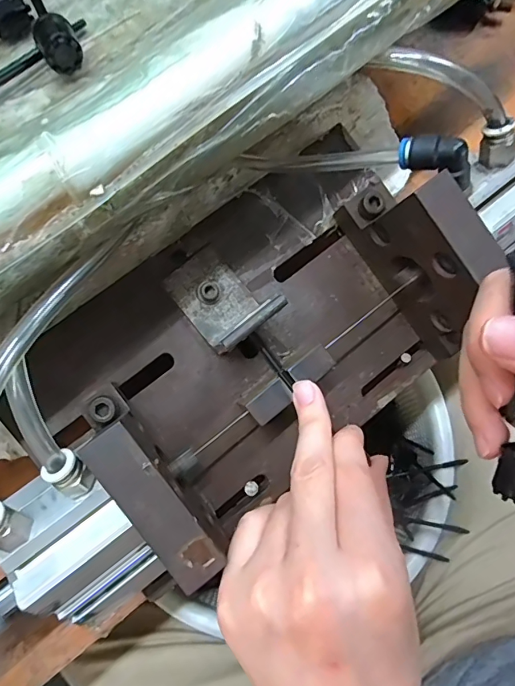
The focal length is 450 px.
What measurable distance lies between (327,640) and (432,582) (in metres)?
0.311

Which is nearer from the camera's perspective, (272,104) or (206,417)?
(272,104)

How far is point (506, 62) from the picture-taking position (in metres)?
0.364

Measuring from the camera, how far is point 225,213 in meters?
0.253

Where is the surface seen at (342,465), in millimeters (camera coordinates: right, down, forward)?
(35, 51, 186)

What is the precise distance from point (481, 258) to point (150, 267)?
0.161 meters

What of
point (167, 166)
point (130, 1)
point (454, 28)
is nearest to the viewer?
point (167, 166)

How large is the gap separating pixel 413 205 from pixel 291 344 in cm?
9.5

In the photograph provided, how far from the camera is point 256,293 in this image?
25.2 centimetres

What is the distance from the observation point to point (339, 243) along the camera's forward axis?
0.264 metres

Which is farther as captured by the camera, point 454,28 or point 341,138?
point 454,28

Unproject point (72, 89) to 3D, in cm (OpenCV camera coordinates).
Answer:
(-7.3, -9.9, 17.8)

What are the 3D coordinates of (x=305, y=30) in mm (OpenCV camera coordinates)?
(19, -121, 180)

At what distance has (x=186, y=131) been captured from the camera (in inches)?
6.64

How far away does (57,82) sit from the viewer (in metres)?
0.181

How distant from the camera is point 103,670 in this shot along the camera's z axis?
37.3cm

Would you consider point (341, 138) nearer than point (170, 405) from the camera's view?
No

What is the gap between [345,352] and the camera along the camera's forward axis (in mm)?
262

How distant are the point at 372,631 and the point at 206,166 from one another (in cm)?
17.9

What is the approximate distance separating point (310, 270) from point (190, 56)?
0.412ft

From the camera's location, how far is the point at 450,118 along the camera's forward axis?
13.90 inches

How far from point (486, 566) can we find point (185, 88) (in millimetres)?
429

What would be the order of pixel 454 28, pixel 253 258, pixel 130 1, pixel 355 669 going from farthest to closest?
1. pixel 454 28
2. pixel 253 258
3. pixel 130 1
4. pixel 355 669
